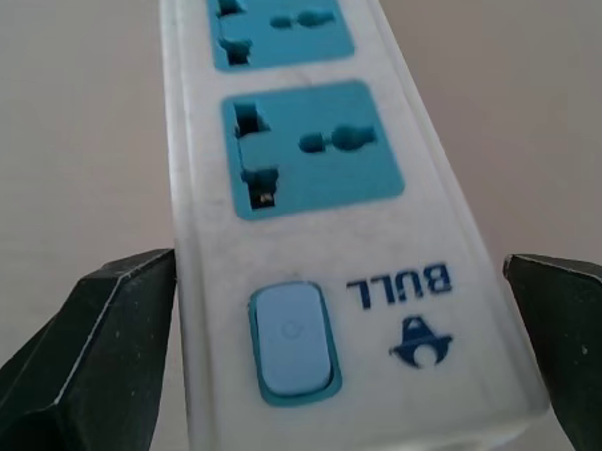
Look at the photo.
the small blue switch @ (292, 341) width estimate:
1.3cm
the power strip @ (309, 164) depth from viewpoint:
10.4cm
the small blue switch @ (292, 341) estimated length:
1.9cm
spatial distance the small blue switch @ (292, 341) to the power strip @ (309, 164):
3.6cm
